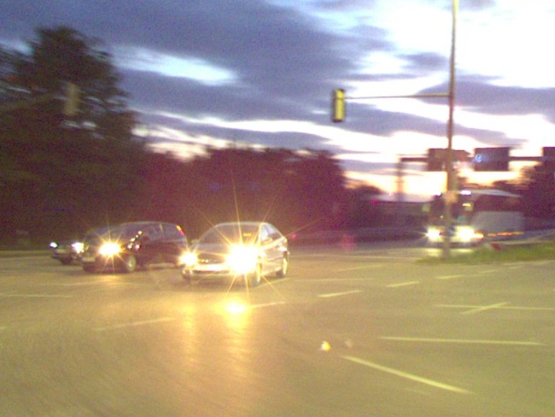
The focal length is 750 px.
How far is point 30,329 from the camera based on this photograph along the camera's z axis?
11.0 m

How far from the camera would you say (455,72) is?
2766 cm

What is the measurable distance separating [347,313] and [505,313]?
268cm

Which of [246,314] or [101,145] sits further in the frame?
[101,145]

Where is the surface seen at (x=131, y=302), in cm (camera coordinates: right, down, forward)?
(-275, 173, 1467)

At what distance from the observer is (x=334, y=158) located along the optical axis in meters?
65.2

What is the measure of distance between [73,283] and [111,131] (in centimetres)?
2901

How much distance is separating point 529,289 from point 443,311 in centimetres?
528

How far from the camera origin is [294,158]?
6697 cm

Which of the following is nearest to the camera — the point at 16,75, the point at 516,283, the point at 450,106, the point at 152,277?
the point at 516,283

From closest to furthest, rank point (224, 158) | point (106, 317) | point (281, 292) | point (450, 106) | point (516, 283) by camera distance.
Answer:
1. point (106, 317)
2. point (281, 292)
3. point (516, 283)
4. point (450, 106)
5. point (224, 158)

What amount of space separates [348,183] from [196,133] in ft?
45.5

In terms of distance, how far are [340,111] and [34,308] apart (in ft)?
62.9

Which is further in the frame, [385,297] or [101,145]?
[101,145]

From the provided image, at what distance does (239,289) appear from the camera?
17.4 meters

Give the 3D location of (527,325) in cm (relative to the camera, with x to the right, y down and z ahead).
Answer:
(373, 169, 1090)

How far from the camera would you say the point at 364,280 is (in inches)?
770

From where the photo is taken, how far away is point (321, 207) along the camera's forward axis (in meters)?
64.3

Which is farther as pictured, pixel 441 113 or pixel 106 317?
pixel 441 113

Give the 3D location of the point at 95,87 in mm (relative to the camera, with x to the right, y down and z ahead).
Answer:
(-10507, -6846, 44821)

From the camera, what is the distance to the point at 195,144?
59.9 meters

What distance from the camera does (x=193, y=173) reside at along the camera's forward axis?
2124 inches

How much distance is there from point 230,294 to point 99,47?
33433 millimetres
